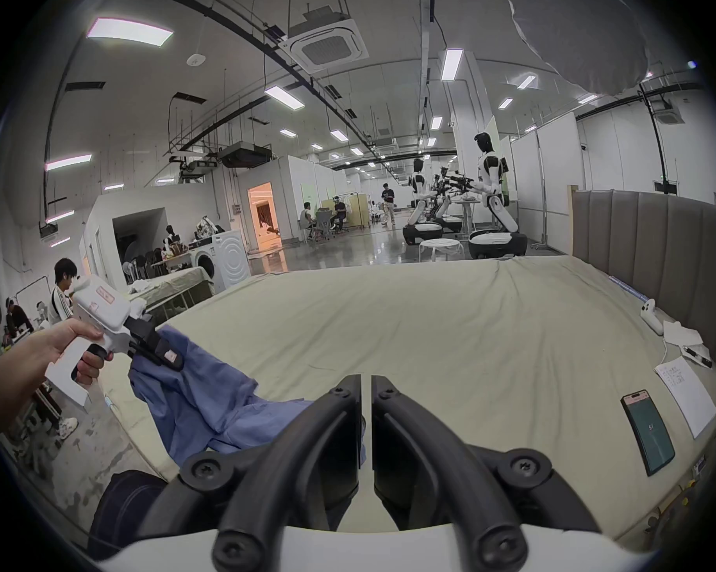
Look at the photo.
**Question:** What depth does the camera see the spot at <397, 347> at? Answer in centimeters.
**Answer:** Looks like 45.7 cm.

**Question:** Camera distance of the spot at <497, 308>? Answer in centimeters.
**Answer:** That's 53.0 cm.

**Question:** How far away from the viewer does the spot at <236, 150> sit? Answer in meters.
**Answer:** I'd say 5.231 m.

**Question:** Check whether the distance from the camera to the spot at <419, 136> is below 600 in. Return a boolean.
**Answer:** True

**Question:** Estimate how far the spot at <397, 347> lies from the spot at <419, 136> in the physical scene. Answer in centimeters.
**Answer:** Around 895.2 cm, point to point.

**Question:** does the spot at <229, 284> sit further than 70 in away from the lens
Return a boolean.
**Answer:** True

